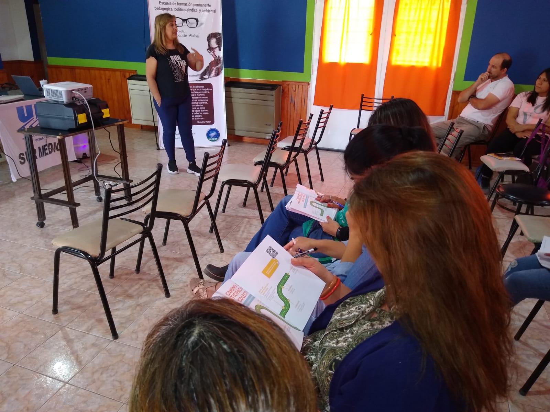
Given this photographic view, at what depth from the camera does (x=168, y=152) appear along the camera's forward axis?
4.14 m

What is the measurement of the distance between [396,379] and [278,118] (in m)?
4.77

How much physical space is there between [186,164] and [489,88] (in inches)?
129

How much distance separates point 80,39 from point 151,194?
3840 mm

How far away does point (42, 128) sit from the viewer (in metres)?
2.81

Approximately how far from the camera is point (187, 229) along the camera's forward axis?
7.35 feet

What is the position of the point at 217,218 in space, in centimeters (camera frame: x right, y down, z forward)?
(-46, 10, 313)

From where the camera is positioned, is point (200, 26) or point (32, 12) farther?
point (32, 12)

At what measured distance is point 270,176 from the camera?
4078 mm

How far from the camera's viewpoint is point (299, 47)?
4.88 meters

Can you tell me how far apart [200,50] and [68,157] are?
6.36 feet

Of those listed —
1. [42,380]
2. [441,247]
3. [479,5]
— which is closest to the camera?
[441,247]

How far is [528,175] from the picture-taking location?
3.63 m

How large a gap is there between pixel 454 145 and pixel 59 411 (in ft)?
9.37

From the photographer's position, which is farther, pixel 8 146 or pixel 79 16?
pixel 79 16

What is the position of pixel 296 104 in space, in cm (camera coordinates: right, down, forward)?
(28, -133, 515)

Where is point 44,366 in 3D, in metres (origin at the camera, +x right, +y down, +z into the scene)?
(-0.98, 0.68, 1.68)

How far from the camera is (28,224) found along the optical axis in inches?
116

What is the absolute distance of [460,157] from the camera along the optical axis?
4.18 meters

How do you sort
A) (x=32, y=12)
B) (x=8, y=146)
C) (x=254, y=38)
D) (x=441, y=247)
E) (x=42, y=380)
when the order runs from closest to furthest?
(x=441, y=247) → (x=42, y=380) → (x=8, y=146) → (x=254, y=38) → (x=32, y=12)

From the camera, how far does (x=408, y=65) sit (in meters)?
4.45

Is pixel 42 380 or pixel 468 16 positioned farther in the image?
pixel 468 16

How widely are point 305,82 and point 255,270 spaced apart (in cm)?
417
